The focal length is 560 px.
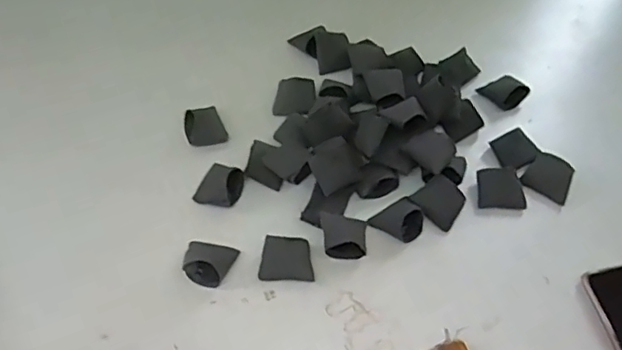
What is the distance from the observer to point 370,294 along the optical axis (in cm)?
44.7

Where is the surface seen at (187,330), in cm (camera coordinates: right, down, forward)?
(-9.4, 11.8, 42.5)

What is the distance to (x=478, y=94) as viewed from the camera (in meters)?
0.566

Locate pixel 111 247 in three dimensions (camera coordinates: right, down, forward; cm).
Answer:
(-16.6, 6.0, 46.7)

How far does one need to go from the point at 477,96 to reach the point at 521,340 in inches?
9.76

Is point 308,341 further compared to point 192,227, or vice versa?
point 192,227

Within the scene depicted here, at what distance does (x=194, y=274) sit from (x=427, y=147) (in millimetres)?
223

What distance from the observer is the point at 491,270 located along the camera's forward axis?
1.521 ft

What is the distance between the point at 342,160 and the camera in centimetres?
48.7

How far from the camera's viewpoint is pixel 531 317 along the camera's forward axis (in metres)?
0.439

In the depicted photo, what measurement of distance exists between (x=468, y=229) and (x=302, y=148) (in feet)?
0.533

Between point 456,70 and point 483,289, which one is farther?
point 456,70

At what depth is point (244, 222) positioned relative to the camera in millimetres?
475

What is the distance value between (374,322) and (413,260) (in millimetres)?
62

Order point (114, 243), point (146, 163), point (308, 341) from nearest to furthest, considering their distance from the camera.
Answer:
point (308, 341) < point (114, 243) < point (146, 163)

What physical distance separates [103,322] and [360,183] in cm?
23.5

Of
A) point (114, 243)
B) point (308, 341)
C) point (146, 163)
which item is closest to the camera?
point (308, 341)

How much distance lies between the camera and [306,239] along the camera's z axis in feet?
1.525

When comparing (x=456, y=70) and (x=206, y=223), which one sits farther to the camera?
(x=456, y=70)

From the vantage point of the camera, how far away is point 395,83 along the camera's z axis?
20.65 inches

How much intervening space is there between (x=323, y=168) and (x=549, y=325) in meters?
0.220

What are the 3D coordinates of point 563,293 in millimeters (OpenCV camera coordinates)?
(205, 96, 452)

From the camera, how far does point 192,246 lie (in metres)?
0.459
